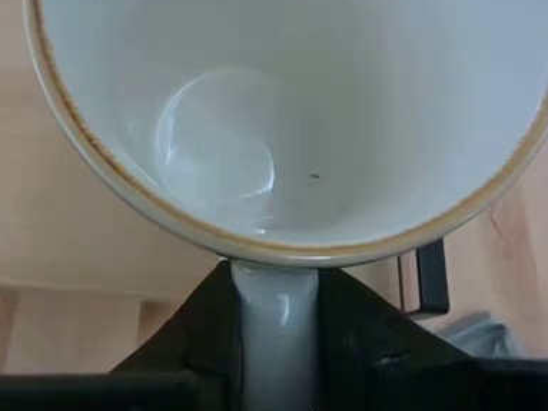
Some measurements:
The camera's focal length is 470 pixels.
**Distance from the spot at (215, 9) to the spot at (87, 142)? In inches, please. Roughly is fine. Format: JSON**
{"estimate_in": 3}

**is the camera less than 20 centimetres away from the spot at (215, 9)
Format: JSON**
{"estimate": true}

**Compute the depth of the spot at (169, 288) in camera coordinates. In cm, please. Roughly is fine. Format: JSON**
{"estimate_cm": 20}

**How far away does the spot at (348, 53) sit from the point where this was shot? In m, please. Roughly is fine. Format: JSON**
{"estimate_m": 0.13}

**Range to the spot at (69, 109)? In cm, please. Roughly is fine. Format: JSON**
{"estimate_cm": 7}

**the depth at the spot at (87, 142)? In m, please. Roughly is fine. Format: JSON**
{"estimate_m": 0.07}

